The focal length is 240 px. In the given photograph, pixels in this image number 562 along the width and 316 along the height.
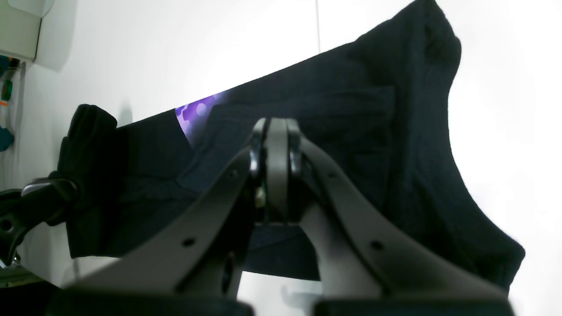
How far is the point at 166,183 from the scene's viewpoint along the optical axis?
0.264 metres

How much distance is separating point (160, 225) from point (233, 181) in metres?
0.225

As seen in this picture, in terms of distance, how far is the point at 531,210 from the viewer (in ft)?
0.464

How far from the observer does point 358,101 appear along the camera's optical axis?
168 millimetres

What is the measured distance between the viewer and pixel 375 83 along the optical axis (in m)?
0.169

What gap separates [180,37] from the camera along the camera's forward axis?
28.5cm

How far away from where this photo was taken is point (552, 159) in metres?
0.138

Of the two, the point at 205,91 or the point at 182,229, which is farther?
the point at 205,91

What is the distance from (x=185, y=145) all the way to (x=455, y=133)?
23.4 centimetres

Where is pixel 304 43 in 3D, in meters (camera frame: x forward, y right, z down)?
(0.212, 0.020, -0.101)

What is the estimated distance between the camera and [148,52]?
310 millimetres

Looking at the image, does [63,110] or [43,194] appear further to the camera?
[63,110]

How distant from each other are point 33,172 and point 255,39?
1.719 ft

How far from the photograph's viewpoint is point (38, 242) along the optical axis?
0.441 m

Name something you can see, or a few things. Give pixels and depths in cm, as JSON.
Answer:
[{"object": "dark fabric", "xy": [372, 123], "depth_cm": 16.4}]

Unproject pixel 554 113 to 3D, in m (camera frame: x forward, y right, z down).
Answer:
(0.138, 0.160, -0.026)

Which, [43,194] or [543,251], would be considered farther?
[43,194]

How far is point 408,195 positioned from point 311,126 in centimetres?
8.1
